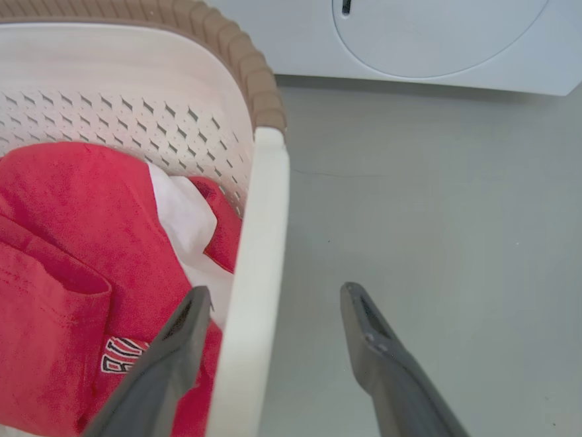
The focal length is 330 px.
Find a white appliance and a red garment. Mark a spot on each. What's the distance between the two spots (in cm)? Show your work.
White appliance: at (515, 45), depth ≈ 17.1 cm
Red garment: at (65, 282), depth ≈ 16.2 cm
Offset in the image plane ≈ 26.9 cm
Depth offset = 17.1 - 16.2 = 0.9 cm
Distance = √(offset in the image plane² + depth offset²) = √(26.9² + 0.9²) = 26.9 cm
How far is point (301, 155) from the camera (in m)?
0.242
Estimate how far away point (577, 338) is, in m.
0.192
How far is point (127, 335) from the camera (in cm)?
16.5
